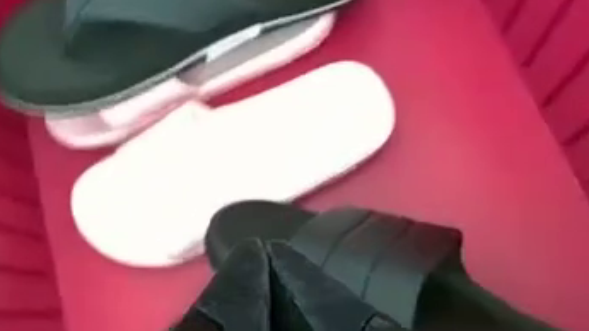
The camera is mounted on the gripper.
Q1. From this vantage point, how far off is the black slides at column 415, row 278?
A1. 27.5cm

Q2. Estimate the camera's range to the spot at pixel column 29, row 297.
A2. 36.5cm

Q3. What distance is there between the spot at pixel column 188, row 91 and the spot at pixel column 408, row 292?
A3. 22.4cm

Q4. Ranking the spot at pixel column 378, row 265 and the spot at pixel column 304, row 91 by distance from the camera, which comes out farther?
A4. The spot at pixel column 304, row 91

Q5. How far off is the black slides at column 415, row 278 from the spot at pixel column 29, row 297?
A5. 26.1cm

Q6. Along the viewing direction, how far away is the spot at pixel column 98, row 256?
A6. 42.1cm

